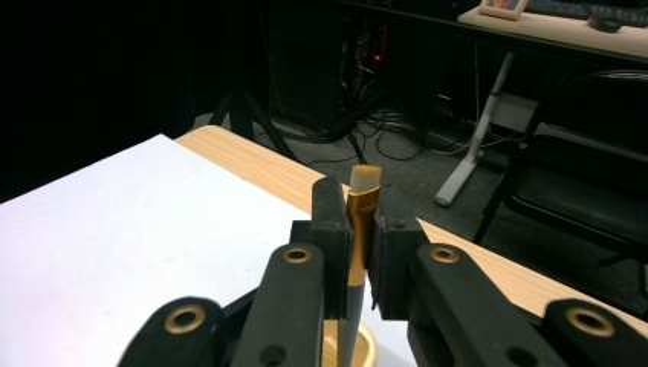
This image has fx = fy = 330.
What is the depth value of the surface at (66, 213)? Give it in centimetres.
Measured from the camera, the surface at (66, 213) is 41.4 centimeters away.
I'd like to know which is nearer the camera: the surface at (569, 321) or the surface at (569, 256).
Comparing the surface at (569, 321) and the surface at (569, 256), the smaller distance from the camera belongs to the surface at (569, 321).
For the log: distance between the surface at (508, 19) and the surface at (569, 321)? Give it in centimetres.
The real-world distance between the surface at (508, 19) and the surface at (569, 321) is approximately 124.8 centimeters.
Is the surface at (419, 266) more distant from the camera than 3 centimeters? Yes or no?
Yes
